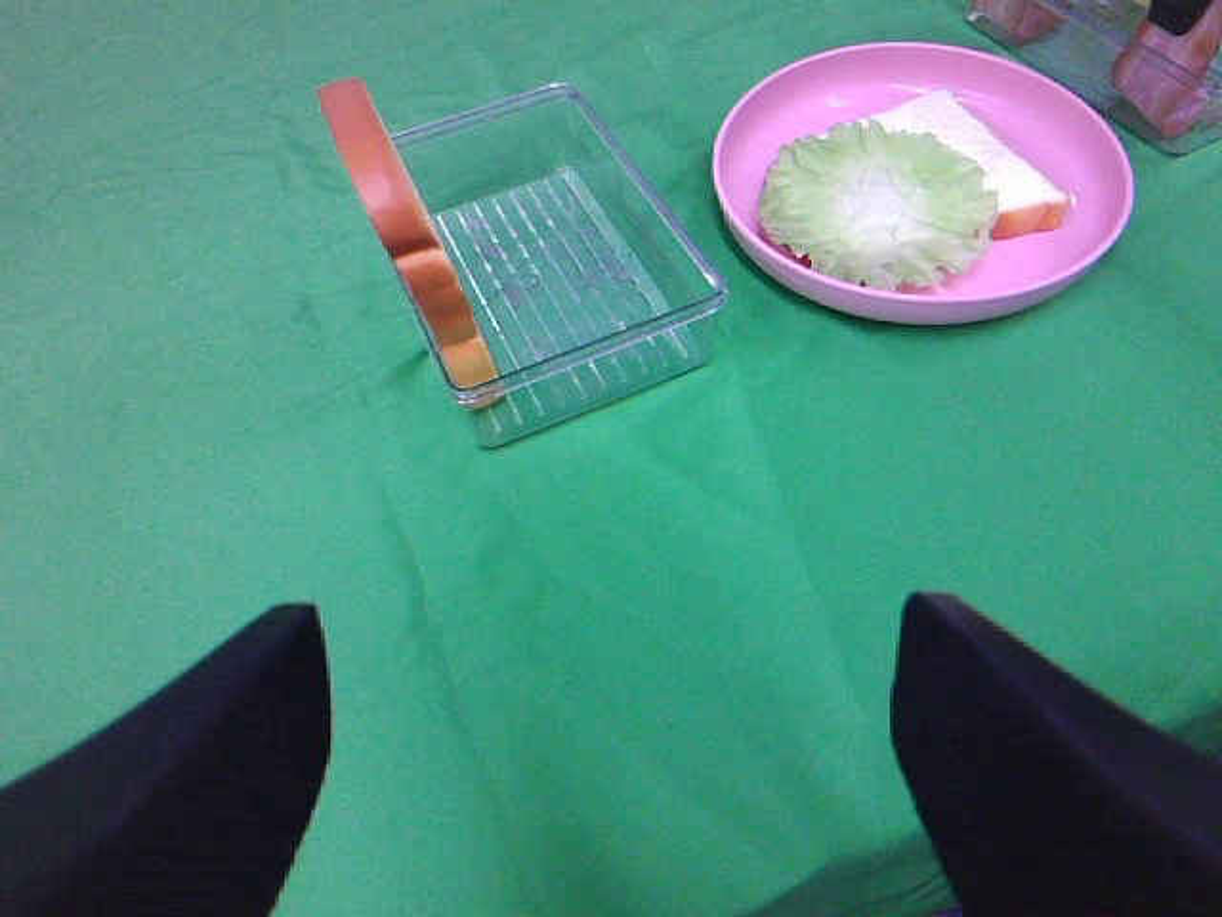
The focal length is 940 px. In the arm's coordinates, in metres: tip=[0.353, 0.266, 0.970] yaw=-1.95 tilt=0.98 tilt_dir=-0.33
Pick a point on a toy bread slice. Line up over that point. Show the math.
Toy bread slice: pixel (1033, 205)
Going straight down, the gripper lands: below the picture
Offset right in the picture: about 0.206 m
Offset up in the picture: about 0.322 m
Picture right, in the arm's axes = (cos(yaw), sin(yaw)) = (cos(-1.95), sin(-1.95)) = (-0.370, -0.929)
Picture up, in the arm's axes = (-sin(yaw), cos(yaw)) = (0.929, -0.370)
Move = offset right * picture right + offset up * picture up = 0.206 * (-0.370, -0.929) + 0.322 * (0.929, -0.370) = (0.223, -0.311) m
Goal = tip + move = (0.353, 0.266) + (0.223, -0.311) = (0.576, -0.045) m
Distance to move = sqrt(0.223^2 + (-0.311)^2) = 0.383 m
Lined up already (within 0.02 m)? 0.383 >= 0.02, so no
